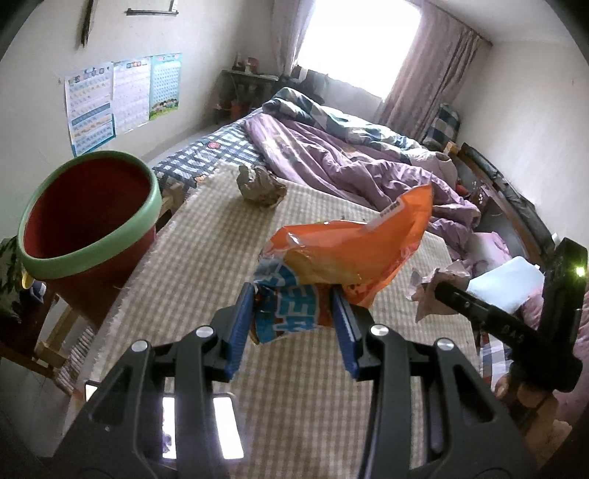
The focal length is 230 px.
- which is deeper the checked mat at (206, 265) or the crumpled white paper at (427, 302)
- the checked mat
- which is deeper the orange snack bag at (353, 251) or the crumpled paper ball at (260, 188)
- the crumpled paper ball
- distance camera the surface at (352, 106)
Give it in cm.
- about 241.8 cm
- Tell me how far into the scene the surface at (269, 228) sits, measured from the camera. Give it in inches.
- about 13.1 in
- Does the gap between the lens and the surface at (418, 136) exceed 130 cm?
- yes
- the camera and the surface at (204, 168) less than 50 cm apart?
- no
